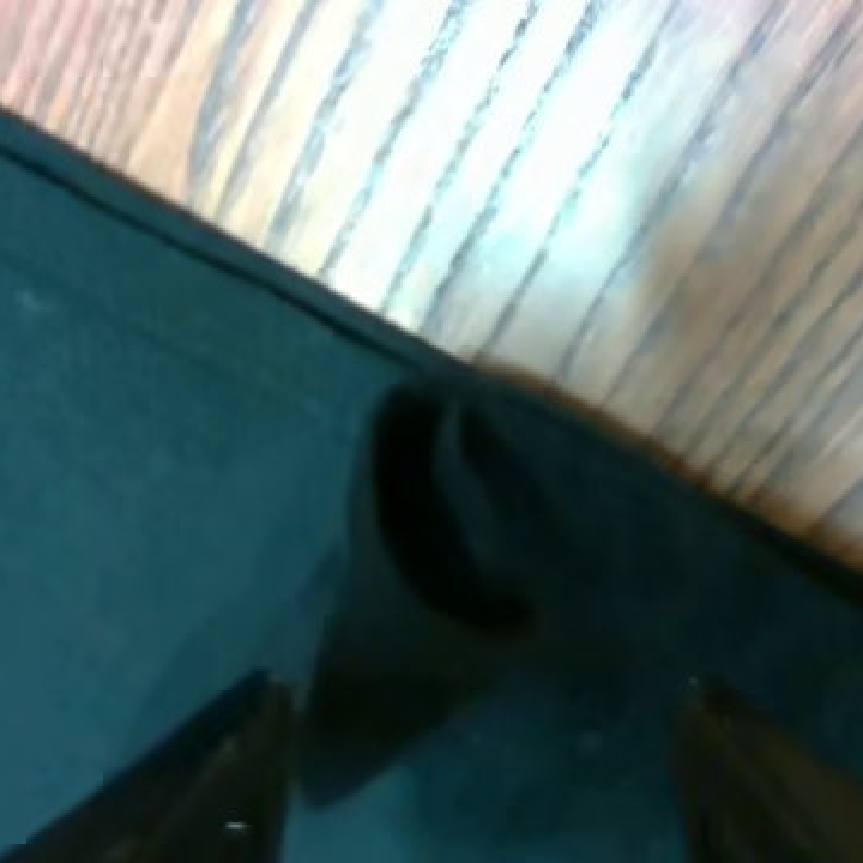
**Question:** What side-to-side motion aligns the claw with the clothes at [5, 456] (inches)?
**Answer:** Left by 3.8 inches.

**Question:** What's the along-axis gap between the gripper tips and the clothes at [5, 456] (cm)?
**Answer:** Roughly 6.7 centimetres.

